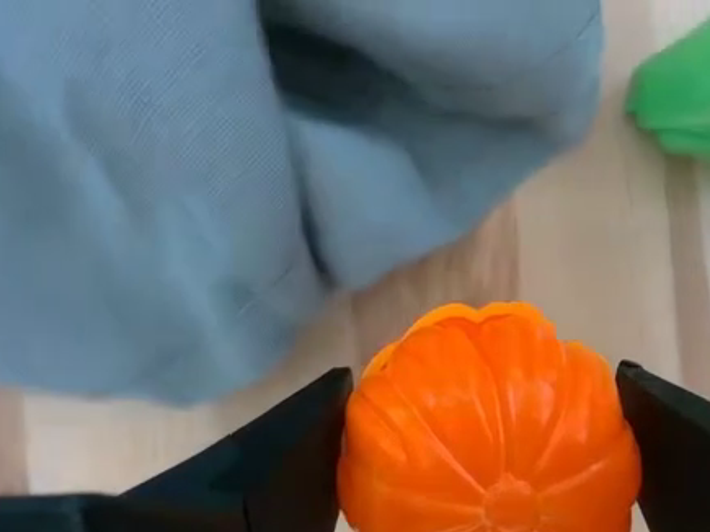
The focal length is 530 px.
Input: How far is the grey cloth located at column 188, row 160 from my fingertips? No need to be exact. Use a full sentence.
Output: From the fingertips, the distance to the grey cloth located at column 188, row 160 comes to 7 cm.
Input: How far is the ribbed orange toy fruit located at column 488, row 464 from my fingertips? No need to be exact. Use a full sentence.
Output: From the fingertips, the distance to the ribbed orange toy fruit located at column 488, row 464 comes to 3 cm.
